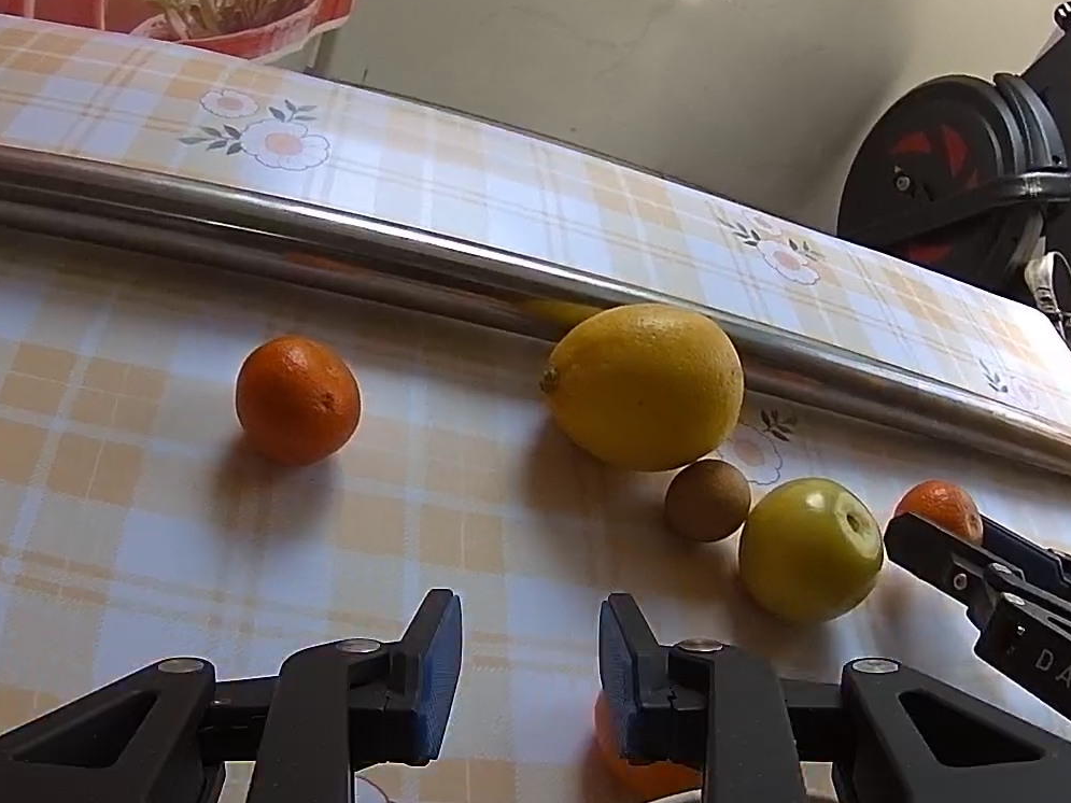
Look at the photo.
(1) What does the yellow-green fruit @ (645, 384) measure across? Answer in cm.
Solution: 6.3 cm
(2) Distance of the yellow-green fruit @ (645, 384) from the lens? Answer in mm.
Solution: 239 mm
